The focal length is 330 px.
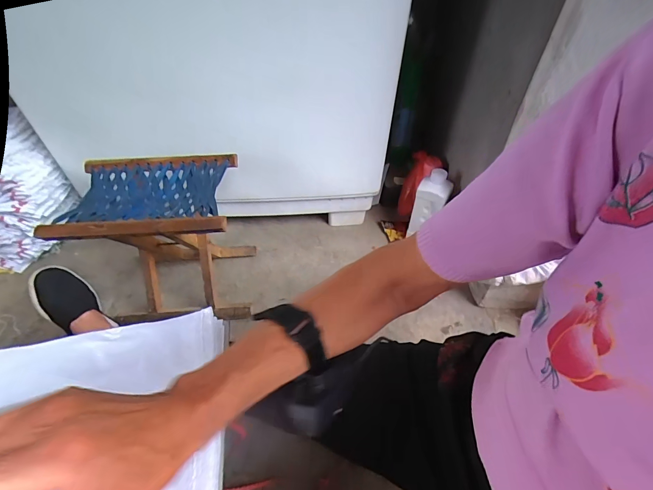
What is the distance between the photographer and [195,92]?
612 mm

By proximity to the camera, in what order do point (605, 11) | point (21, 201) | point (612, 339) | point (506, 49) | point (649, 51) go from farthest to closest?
point (506, 49), point (21, 201), point (605, 11), point (612, 339), point (649, 51)

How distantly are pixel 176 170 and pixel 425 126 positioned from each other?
783mm

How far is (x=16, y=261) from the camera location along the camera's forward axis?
88.1 cm

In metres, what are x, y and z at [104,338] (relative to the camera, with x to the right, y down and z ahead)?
(-0.295, 0.125, 0.441)

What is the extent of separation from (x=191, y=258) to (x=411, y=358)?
0.618m

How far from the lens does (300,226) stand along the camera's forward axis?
0.912 m

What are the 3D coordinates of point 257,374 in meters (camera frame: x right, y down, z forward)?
(-0.052, 0.098, 0.251)

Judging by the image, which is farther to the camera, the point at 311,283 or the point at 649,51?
the point at 311,283

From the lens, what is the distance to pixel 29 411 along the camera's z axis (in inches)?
6.92

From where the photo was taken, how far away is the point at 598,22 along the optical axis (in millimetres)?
625

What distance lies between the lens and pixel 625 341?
187mm

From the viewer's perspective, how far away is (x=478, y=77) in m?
1.065

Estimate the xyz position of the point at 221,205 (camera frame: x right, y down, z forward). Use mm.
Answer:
(-268, -101, 847)

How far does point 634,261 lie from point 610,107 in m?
0.089

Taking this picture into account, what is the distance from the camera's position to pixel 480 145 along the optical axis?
1078 millimetres

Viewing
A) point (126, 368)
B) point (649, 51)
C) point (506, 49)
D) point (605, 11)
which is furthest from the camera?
point (506, 49)

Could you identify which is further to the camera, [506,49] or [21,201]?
[506,49]

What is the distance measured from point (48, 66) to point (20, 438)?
2.610 ft

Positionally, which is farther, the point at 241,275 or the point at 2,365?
the point at 241,275

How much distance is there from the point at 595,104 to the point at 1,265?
123.5 centimetres

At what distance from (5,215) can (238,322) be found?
64.1cm

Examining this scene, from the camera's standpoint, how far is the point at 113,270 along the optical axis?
2.943 ft
